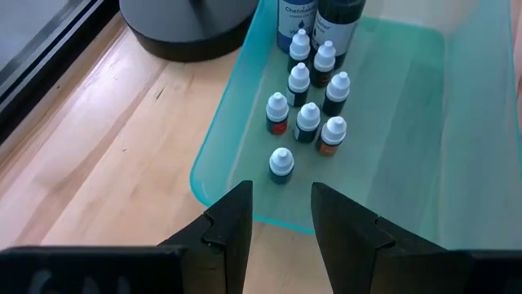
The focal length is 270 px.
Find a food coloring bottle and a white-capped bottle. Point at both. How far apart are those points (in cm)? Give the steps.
Food coloring bottle: pixel (278, 104), depth ≈ 20.2 cm
White-capped bottle: pixel (308, 115), depth ≈ 20.1 cm
Gap across the image ≈ 2.4 cm
Depth gap = 20.2 - 20.1 = 0.1 cm
Total distance = √(gap across the image² + depth gap²) = √(2.4² + 0.1²) = 2.4 cm
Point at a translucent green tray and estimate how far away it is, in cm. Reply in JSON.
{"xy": [425, 163], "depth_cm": 22.2}
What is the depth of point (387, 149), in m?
0.228
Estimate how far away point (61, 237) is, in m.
0.211
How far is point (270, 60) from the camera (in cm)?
26.9
